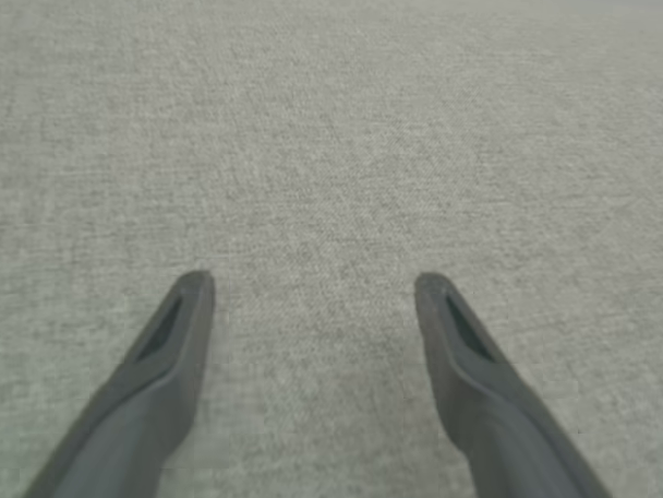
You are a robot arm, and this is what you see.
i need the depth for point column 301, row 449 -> The camera is 0.095 meters from point column 301, row 449.
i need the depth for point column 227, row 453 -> The camera is 0.092 meters from point column 227, row 453.
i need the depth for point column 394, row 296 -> The camera is 0.122 meters from point column 394, row 296.
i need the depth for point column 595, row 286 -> The camera is 0.137 meters from point column 595, row 286.
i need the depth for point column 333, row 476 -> The camera is 0.093 meters from point column 333, row 476.
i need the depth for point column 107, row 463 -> The camera is 0.069 meters from point column 107, row 463.
